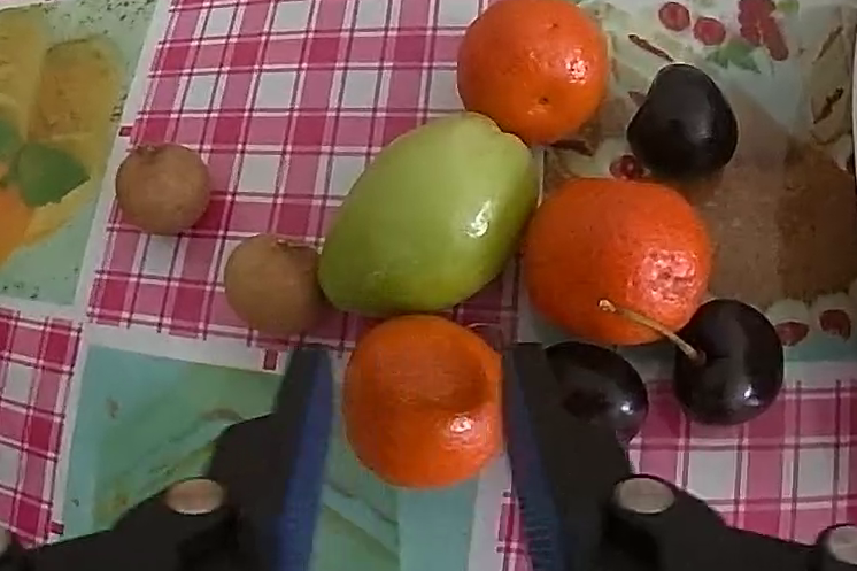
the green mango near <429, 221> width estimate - 3.6 cm.
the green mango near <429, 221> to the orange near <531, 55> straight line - 4.5 cm.
